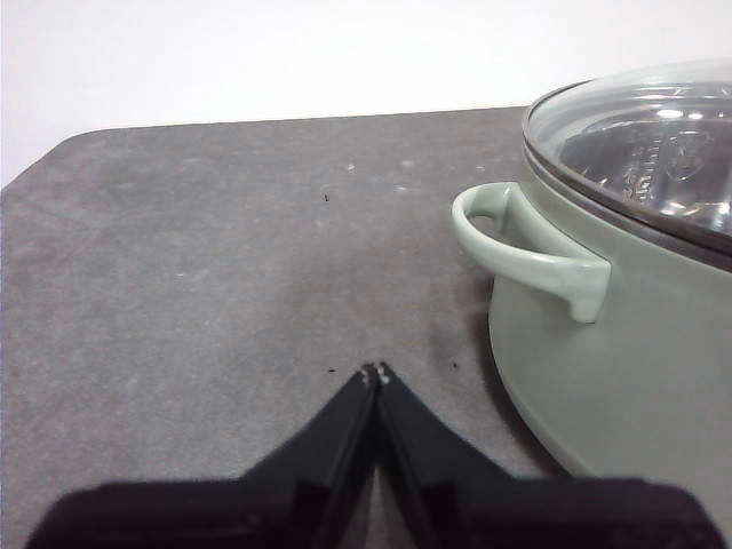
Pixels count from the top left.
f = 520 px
lens-to-spot at pixel (x=191, y=204) distance - 51.7 cm
camera depth of the spot at pixel (x=104, y=207) - 51.5 cm
the spot at pixel (x=265, y=328) distance from the spot at pixel (x=259, y=222) - 16.0 cm
the spot at pixel (x=259, y=222) depth beyond the spot at pixel (x=639, y=331) - 30.7 cm
depth to the spot at pixel (x=524, y=503) - 5.4 cm
lens-to-spot at pixel (x=190, y=268) distance - 41.5 cm
